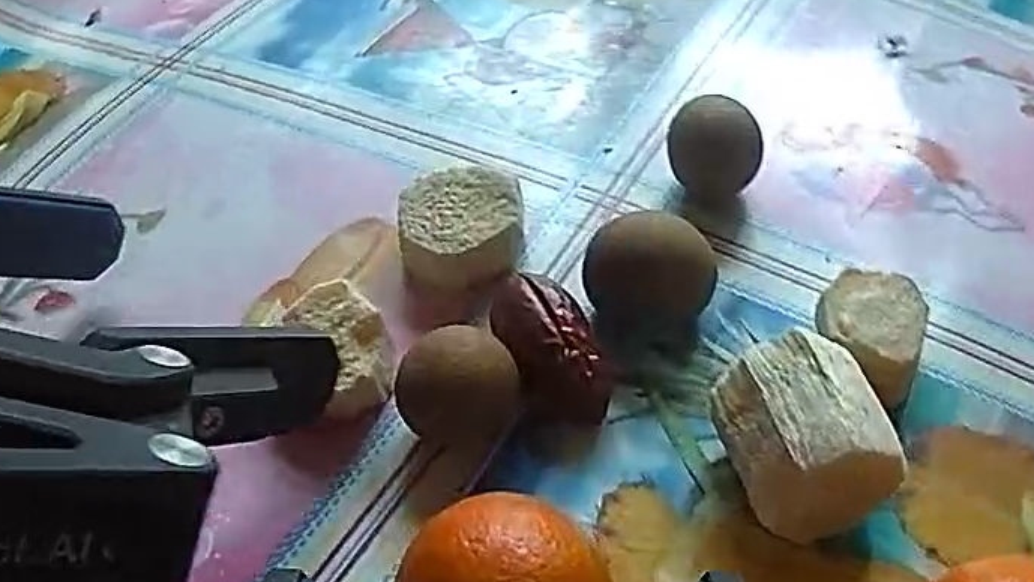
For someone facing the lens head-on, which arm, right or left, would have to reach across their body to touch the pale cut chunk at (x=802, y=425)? Right.
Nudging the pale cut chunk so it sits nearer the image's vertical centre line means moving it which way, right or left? Left.
